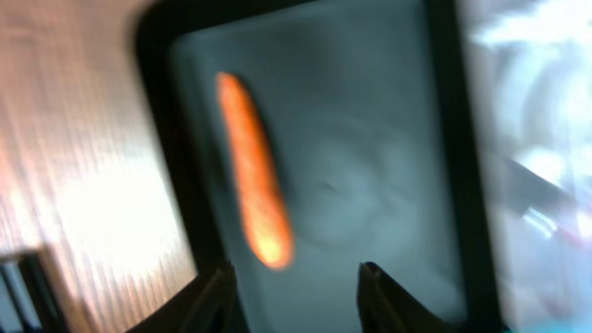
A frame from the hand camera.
**Question:** I want to know how far the surface at x=18, y=58 is from the camera. (Unit: inches) Number only.
**Answer:** 8.0

**Question:** Work out how far the surface at x=476, y=19 is from the surface at x=18, y=58. (Unit: inches) Number only.
**Answer:** 12.2

**Question:** Give me the range from the camera to the black tray near x=371, y=185. (Unit: inches) Number only.
**Answer:** 8.4

**Question:** Depth to the surface at x=476, y=19, please. (Unit: inches) Number only.
**Answer:** 7.8

**Question:** Tell me the distance between the camera and the surface at x=152, y=136. (Unit: inches) Number only.
**Answer:** 8.3

**Question:** How far is the surface at x=380, y=262 from the black tray near x=371, y=185 (inches)? Number only.
**Answer:** 2.3

**Question:** What's the 3D distance the surface at x=537, y=258 to the surface at x=156, y=108 (inches)? Number only.
**Answer:** 11.7

**Question:** Camera-to-surface at x=537, y=258 range (inches)? Number only.
**Answer:** 8.7

